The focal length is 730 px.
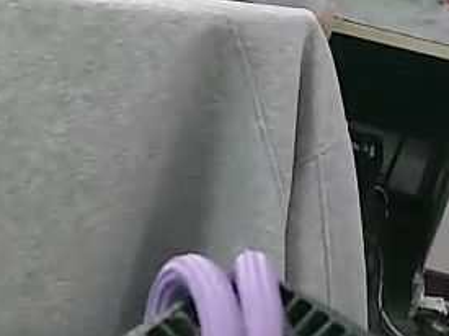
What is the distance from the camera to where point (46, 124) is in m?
0.593

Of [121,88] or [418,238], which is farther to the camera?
[418,238]

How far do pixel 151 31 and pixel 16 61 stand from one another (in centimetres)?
10.0

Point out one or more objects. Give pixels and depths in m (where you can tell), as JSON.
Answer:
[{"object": "desk", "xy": [420, 5]}, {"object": "grey jacket", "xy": [62, 152], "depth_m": 0.604}]

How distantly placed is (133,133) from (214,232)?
128 mm

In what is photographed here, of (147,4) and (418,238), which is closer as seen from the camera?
(147,4)

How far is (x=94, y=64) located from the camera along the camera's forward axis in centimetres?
57.9

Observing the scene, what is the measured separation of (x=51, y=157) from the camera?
23.79 inches

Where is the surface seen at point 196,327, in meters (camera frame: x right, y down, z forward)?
(-0.004, 0.025, 0.118)

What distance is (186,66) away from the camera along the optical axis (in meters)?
0.597

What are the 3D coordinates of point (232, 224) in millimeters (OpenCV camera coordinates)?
(7, 51, 667)

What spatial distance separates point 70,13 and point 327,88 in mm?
224

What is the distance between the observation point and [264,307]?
0.117 m

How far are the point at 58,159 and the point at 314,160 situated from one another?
216 millimetres

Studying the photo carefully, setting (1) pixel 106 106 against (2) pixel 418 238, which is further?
(2) pixel 418 238

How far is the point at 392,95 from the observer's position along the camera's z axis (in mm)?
1631

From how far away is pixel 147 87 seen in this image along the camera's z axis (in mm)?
595

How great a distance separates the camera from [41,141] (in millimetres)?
597
